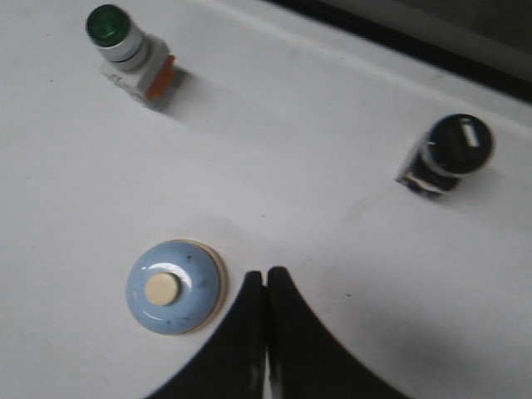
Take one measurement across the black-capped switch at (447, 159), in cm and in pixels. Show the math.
Actual span ≈ 3.0 cm
Edge pixels: (424, 135), (463, 175)
Apparent span = sqrt((463 - 424)^2 + (175 - 135)^2) = 56 px
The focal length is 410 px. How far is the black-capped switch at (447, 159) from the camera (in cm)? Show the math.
Distance from the camera = focal length * actual span / apparent span = 410 * 3.0 / 56 = 22.0 cm
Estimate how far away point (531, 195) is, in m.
0.281
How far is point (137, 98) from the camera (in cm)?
29.6
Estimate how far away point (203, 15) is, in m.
0.321
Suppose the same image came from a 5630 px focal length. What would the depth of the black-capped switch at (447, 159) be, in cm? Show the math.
Distance from the camera = focal length * actual span / apparent span = 5630 * 3.0 / 56 = 301.6 cm
